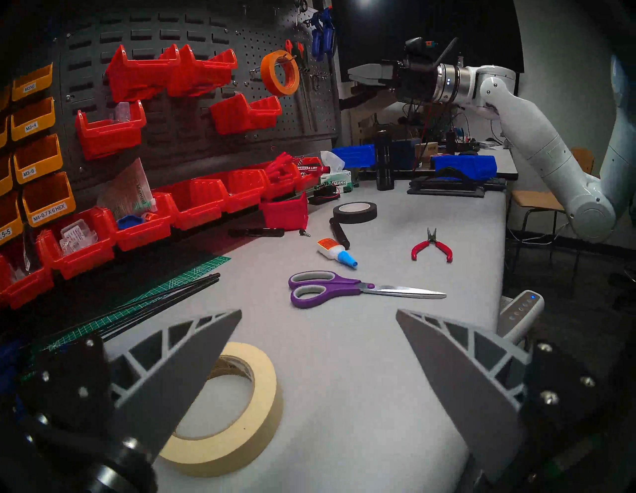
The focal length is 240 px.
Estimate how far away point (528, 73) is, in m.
1.57
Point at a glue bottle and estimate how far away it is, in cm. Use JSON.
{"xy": [330, 247], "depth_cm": 41.7}
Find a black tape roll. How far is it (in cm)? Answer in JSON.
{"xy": [354, 213], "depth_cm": 57.1}
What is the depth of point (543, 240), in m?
1.95
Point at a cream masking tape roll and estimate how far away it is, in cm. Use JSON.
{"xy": [228, 451], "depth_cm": 13.4}
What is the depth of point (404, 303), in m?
0.29
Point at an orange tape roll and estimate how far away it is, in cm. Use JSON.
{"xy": [281, 57], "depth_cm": 58.3}
